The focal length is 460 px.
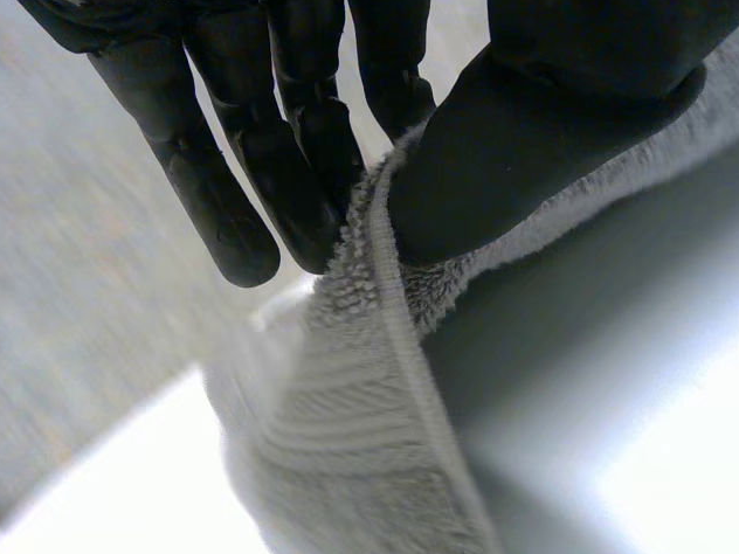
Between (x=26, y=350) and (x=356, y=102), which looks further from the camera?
(x=356, y=102)

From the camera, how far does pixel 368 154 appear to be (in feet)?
2.172

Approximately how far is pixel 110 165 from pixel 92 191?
0.035 m

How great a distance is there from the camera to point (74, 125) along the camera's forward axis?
509 mm

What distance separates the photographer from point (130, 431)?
0.519m

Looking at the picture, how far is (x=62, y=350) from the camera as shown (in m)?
0.519

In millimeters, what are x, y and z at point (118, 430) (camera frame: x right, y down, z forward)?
(-298, 183, 542)

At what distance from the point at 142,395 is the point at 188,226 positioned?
21.5cm

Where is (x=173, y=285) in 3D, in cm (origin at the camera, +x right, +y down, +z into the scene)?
(-24.1, 1.1, 56.4)

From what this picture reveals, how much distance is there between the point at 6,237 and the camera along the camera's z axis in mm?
490

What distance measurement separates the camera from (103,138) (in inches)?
20.52

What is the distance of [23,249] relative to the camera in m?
0.497

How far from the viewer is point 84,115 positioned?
51.2cm

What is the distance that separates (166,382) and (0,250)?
0.228 metres

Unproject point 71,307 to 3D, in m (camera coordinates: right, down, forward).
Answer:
(-0.339, 0.035, 0.520)

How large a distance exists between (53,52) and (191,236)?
0.240 m

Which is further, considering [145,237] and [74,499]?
[145,237]

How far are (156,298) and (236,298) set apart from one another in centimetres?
9.6

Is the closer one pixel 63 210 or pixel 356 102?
pixel 63 210

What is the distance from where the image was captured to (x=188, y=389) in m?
0.531
